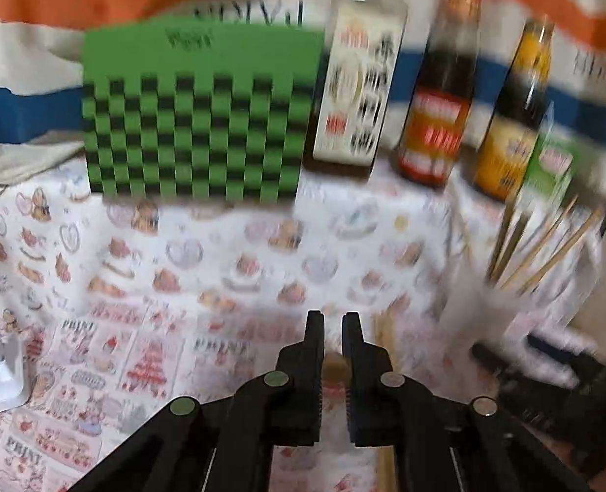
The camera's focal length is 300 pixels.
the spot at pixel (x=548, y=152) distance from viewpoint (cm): 27.7
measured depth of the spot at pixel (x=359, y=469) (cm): 18.1
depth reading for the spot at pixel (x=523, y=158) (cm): 26.3
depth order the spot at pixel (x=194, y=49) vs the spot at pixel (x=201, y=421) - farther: spot at pixel (x=194, y=49)
